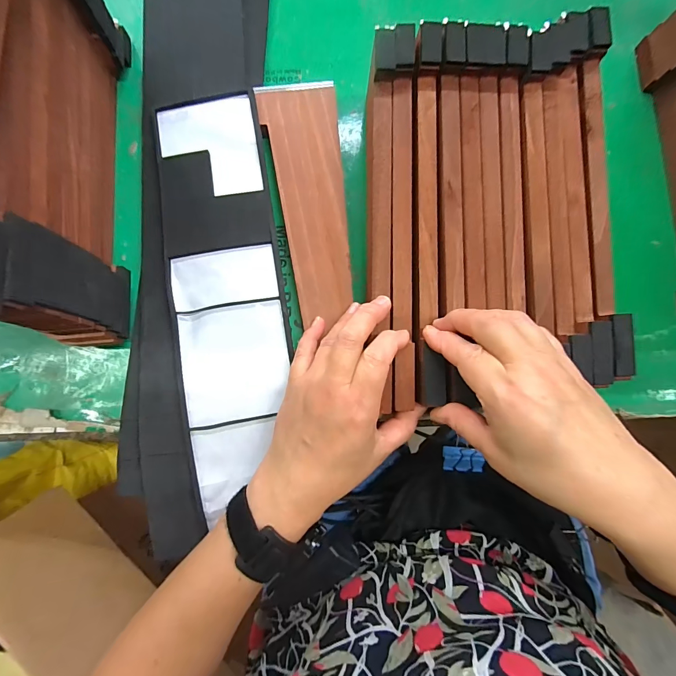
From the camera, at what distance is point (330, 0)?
0.376 meters

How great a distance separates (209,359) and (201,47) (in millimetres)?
306

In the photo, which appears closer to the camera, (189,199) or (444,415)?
(444,415)

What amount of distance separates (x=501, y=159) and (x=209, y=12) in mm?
321

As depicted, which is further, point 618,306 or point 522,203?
point 618,306

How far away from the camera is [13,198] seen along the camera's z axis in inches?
8.26

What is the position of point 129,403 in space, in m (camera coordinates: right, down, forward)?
(-0.176, 0.055, 0.299)

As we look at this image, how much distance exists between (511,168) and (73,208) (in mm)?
343

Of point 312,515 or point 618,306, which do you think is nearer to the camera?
point 312,515

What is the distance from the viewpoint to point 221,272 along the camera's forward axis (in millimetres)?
308

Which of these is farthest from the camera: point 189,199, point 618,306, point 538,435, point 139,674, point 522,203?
point 618,306

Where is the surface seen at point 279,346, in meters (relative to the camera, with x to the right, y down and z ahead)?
(-0.051, 0.007, 0.308)

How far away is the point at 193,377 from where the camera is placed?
0.299 m

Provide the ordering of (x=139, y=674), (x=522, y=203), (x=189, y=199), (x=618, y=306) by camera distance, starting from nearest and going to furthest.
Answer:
1. (x=139, y=674)
2. (x=522, y=203)
3. (x=189, y=199)
4. (x=618, y=306)

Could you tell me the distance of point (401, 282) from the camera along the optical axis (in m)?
0.285

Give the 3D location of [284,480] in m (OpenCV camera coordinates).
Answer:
(-0.037, 0.099, 0.245)

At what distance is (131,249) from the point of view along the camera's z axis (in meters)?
0.332

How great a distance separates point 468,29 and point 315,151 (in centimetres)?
15.1

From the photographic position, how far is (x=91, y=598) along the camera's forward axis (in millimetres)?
407

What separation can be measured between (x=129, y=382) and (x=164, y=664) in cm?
20.0

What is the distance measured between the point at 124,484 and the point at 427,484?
28.5cm

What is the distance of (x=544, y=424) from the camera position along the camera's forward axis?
0.193 meters

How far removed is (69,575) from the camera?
411mm
